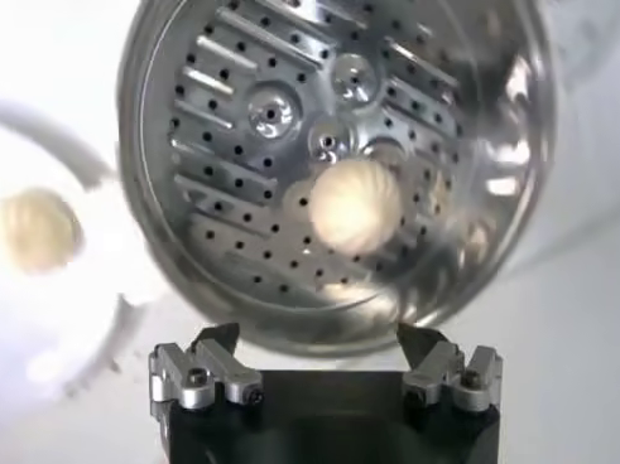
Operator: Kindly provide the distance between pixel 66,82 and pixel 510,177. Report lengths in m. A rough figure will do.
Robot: 0.42 meters
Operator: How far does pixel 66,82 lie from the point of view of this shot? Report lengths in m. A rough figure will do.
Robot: 0.40 meters
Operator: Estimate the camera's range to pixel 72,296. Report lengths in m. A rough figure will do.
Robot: 0.42 meters
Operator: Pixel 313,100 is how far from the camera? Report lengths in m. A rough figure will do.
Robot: 0.34 meters
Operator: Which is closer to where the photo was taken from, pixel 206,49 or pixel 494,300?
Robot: pixel 206,49
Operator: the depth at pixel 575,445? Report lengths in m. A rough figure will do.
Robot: 0.38 meters
